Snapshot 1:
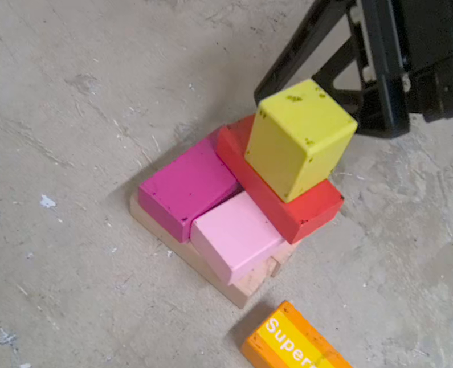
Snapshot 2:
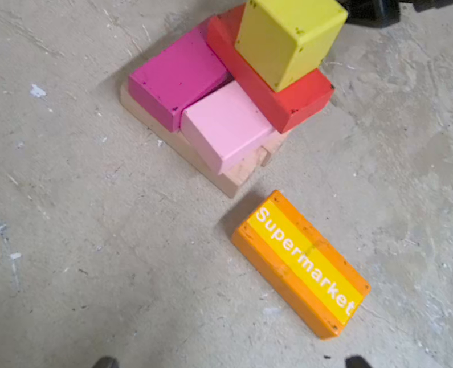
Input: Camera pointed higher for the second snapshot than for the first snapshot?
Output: no
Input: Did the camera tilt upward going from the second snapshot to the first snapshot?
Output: yes
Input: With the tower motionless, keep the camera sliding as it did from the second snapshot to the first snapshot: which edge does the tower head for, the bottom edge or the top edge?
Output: the bottom edge
